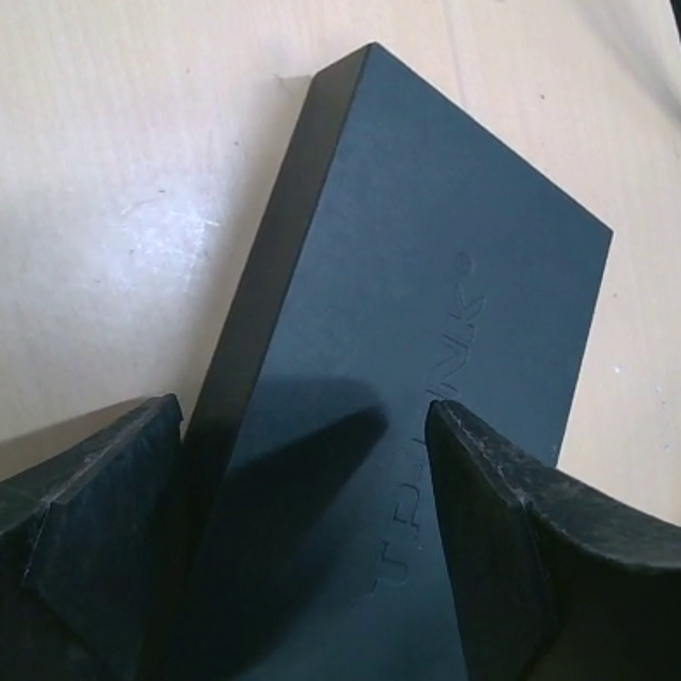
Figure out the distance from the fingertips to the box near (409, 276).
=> 0.040 meters
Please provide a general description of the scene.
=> A dark, flat, rectangular box-like object with embossed lettering on its top face lies on a light wood-toned surface. Two dark gripper fingers reach in from the lower part of the view, and a shadow falls across the object.
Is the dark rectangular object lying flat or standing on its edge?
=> Lying flat.
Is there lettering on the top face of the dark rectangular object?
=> Yes, there is.
